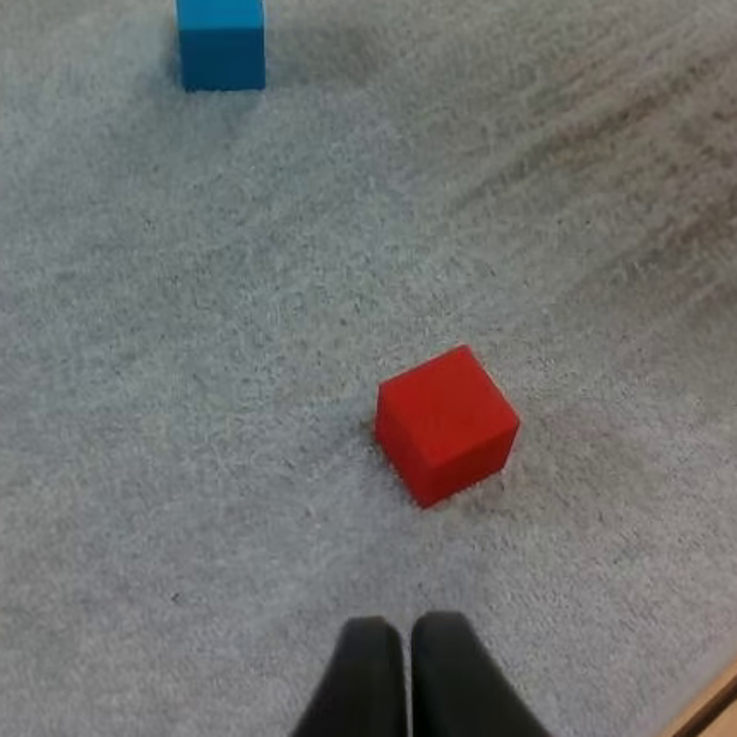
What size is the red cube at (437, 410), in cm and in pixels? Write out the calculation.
Actual size ~ 5.3 cm
Edges: (416, 367), (474, 483)
Size in the image = sqrt((474 - 416)**2 + (483 - 367)**2) = 130 px
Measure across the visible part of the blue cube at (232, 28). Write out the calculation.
Actual size ~ 4.0 cm
Edges: (177, 31), (264, 27)
Size in the image = sqrt((264 - 177)**2 + (31 - 27)**2) = 87 px
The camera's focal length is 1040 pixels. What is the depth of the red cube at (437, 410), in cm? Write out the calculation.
Depth = focal length * actual size / size in the image = 1040 * 5.3 / 130 = 42.4 cm
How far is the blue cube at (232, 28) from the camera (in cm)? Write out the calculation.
Depth = focal length * actual size / size in the image = 1040 * 4.0 / 87 = 47.8 cm
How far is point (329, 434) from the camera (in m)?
0.427
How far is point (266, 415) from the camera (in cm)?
43.0
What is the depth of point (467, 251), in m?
0.475
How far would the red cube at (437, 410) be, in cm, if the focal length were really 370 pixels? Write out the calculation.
Depth = focal length * actual size / size in the image = 370 * 5.3 / 130 = 15.1 cm
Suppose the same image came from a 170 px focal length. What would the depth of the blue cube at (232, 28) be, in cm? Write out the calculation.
Depth = focal length * actual size / size in the image = 170 * 4.0 / 87 = 7.8 cm
